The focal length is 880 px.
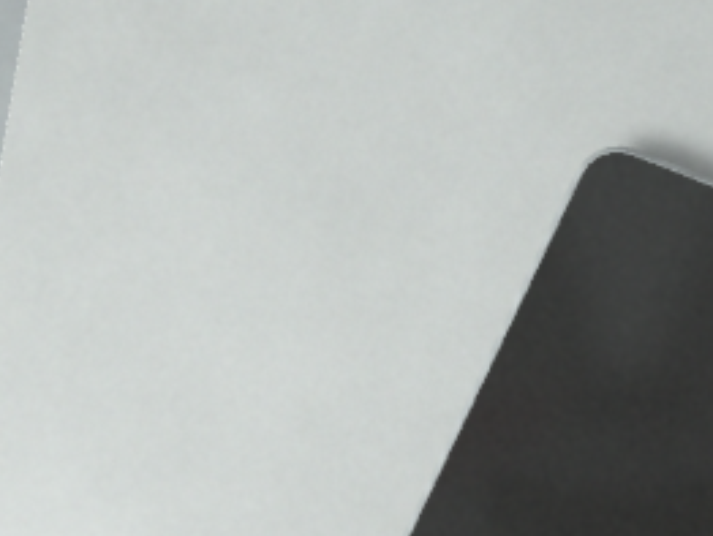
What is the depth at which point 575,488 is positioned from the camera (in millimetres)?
208

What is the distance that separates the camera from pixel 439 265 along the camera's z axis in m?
0.235

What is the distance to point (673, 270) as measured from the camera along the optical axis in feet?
0.686

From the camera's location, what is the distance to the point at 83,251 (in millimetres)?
268

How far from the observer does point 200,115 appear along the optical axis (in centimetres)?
26.3

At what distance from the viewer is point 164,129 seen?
26.6 cm

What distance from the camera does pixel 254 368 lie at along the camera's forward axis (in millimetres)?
247
